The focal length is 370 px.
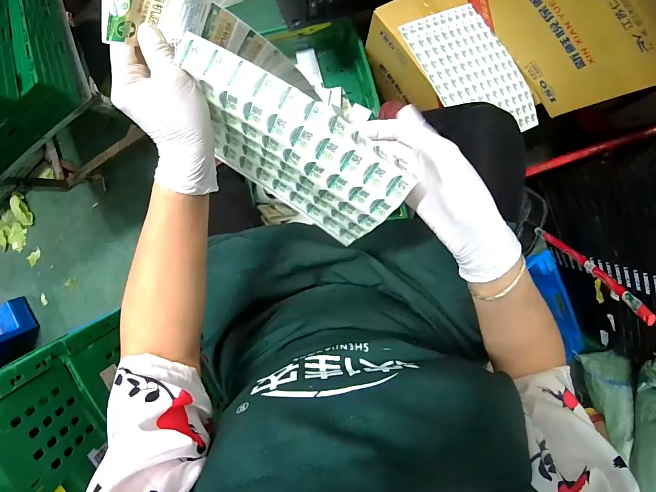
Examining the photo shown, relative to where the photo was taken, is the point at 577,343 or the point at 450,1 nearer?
the point at 450,1

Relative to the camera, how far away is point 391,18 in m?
0.68

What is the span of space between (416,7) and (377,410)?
2.592 feet

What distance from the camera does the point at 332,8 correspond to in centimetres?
72.9

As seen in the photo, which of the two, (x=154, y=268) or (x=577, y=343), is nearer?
(x=154, y=268)

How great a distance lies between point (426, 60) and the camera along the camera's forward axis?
0.69 m

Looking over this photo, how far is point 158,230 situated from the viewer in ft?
0.96

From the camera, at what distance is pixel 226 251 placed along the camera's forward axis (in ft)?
1.82

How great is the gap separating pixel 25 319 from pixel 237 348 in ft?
3.99

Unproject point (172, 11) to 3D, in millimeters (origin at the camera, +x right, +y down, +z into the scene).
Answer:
(-111, -183, 225)

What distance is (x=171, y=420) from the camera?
0.25 m

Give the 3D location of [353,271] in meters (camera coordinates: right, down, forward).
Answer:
(0.035, 0.034, 0.503)

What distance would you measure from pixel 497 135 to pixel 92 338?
621 millimetres

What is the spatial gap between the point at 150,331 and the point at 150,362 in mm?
29

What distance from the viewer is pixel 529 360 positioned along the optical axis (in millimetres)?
312

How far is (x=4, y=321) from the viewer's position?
1.04 meters

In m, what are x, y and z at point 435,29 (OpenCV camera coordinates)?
(0.247, -0.467, 0.683)

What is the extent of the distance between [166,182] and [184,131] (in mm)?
51

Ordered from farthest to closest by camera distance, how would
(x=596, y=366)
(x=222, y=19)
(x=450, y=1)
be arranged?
(x=596, y=366), (x=450, y=1), (x=222, y=19)

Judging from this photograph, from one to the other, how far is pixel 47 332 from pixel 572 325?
6.163ft

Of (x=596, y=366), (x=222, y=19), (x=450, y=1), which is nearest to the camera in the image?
(x=222, y=19)

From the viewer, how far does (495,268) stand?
296 mm
